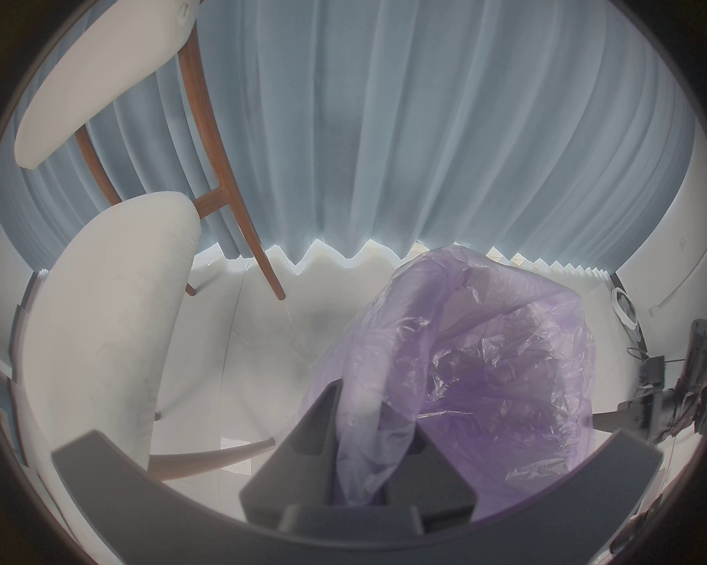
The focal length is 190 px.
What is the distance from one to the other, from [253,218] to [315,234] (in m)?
0.227

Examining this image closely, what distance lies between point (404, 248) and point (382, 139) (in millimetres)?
369

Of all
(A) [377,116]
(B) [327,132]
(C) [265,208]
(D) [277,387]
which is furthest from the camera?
(C) [265,208]

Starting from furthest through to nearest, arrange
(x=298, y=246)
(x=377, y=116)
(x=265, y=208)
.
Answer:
(x=298, y=246) → (x=265, y=208) → (x=377, y=116)

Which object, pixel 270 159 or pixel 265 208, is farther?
pixel 265 208

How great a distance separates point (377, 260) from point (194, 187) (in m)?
0.642

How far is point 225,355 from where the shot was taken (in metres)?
0.475

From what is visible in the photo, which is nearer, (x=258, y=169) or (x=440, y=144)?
(x=440, y=144)

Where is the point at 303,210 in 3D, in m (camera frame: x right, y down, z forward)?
(-0.151, -0.222, 0.557)

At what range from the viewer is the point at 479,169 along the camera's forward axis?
1.411 ft

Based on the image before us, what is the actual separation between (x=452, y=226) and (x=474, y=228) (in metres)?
0.171

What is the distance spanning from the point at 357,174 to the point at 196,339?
0.673m

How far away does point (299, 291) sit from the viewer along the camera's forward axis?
0.622 meters

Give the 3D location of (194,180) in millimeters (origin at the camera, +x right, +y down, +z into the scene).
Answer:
(-408, -262, 368)

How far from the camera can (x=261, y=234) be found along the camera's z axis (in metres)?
0.605

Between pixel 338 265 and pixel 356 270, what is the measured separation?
70 mm

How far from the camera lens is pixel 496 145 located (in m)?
0.356

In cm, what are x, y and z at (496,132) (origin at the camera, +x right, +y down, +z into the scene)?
(37.1, -38.4, 33.5)

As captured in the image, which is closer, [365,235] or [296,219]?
[296,219]

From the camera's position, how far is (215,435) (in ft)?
1.138

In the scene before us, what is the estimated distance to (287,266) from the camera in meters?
0.673

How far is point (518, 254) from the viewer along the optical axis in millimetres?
830

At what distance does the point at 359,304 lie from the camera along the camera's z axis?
2.027 feet
